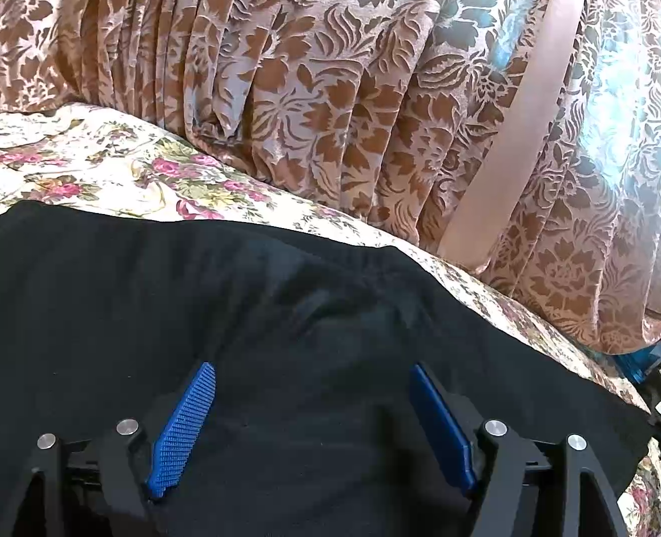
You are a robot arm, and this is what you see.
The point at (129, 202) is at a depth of 236mm.
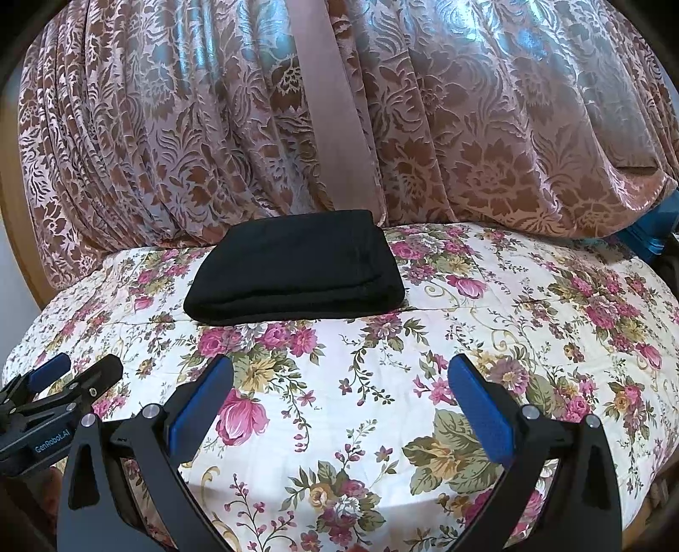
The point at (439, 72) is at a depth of 345mm.
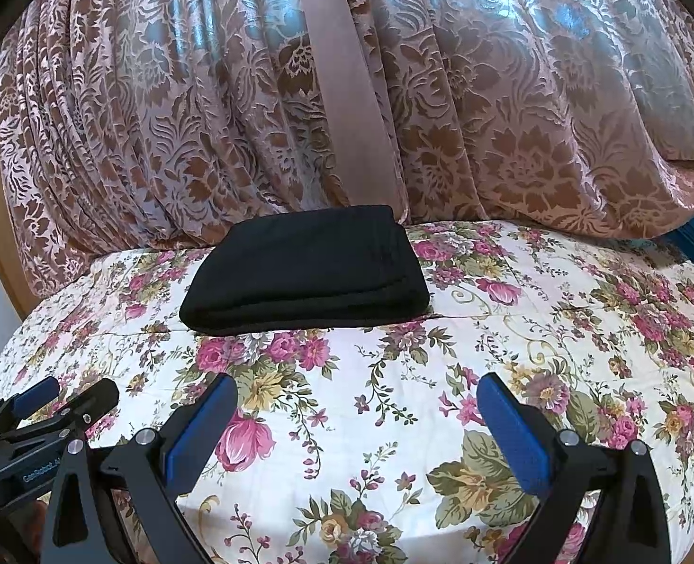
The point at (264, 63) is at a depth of 370mm.
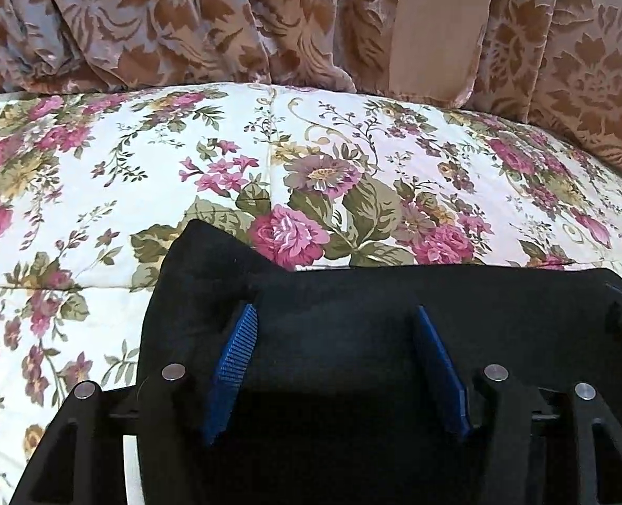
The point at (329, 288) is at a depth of 140mm.
